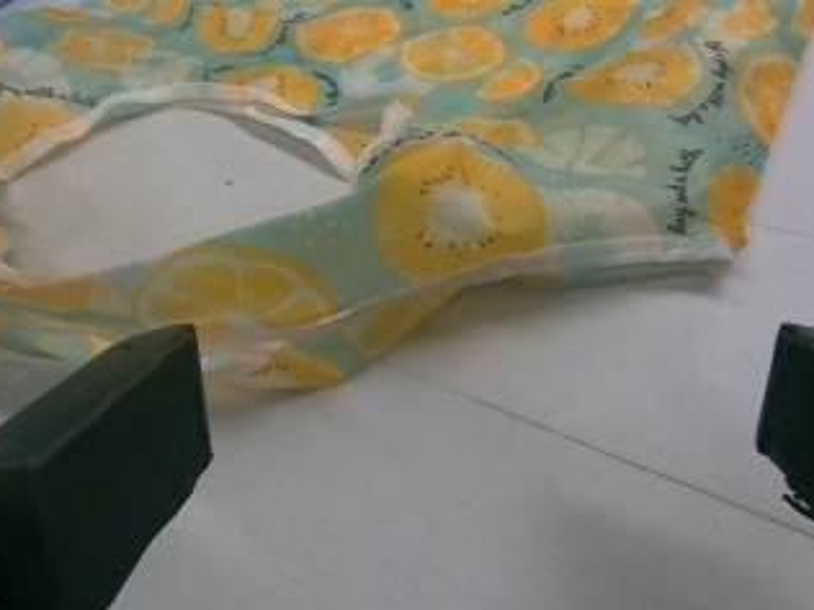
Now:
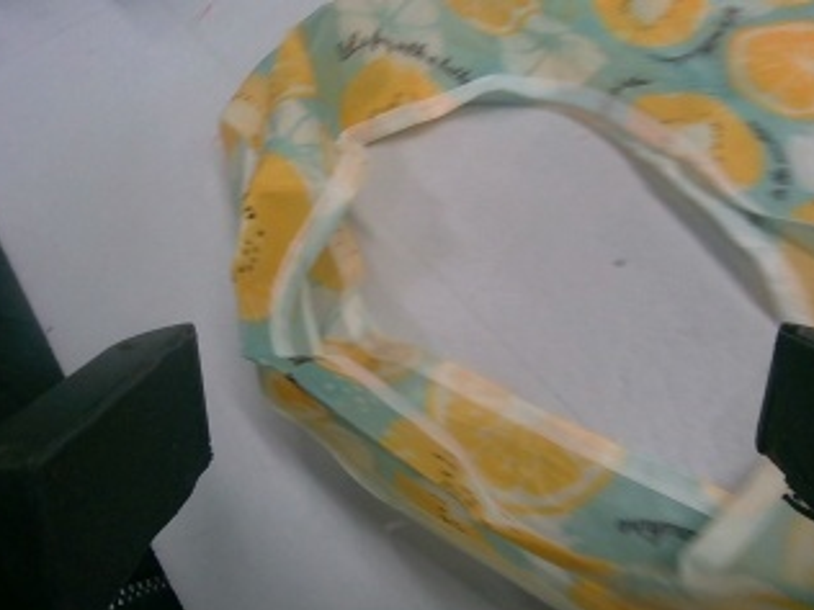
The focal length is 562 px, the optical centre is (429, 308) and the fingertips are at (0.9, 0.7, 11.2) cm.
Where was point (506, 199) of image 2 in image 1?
[139, 173]
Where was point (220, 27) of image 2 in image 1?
out of view
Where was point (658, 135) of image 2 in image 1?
[237, 93]
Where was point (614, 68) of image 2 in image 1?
[208, 65]
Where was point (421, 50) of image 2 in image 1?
[50, 92]
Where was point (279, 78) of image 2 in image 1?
out of view
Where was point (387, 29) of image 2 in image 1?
[12, 81]
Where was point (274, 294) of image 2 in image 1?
out of view
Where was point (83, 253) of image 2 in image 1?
out of view
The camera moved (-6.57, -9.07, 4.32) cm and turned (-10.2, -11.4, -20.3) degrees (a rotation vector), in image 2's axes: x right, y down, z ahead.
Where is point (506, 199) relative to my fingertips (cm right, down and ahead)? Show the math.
Same point in image 1: (139, 173)
Lens distortion: small
Corrected for the turn = (139, 173) rotated by (10.2, 11.4, 20.3) degrees = (332, 1)
Disparity in y = 1 - 199 = -198 px
Pixels from centre = 1 - 308 = -307 px
Depth = (focal length * move down - pixels from centre * move ahead) / disparity = (562 * (-9.07) - (-307) * 4.32) / (-198) = (-5097.34 - (-1326.24)) / (-198) = -3771.1 / (-198) = 19.0 cm
Right of the camera = (x - centre x) * depth / focal length = (506 - 429) * 19.0 / 562 = 2.6 cm
Down from the camera = (y - centre y) * depth / focal length = (199 - 308) * 19.0 / 562 = -3.7 cm
Offset = (right, down, depth) - fingertips = (2.6, -3.7, 19.0) - (0.9, 0.7, 11.2) = (1.7, -4.4, 7.8) cm
Between the fingers? no
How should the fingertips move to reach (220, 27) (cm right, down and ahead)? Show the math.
Same point in image 1: out of view, so can't triangulate
Depth by eye ~ 24.6 cm
Right of the camera ~ -9.2 cm
Down from the camera ~ -12.5 cm
Offset = (right, down, depth) - fingertips = (-9.2, -12.5, 24.6) - (0.9, 0.7, 11.2) = (-10.1, -13.2, 13.4) cm
Between the fingers? no
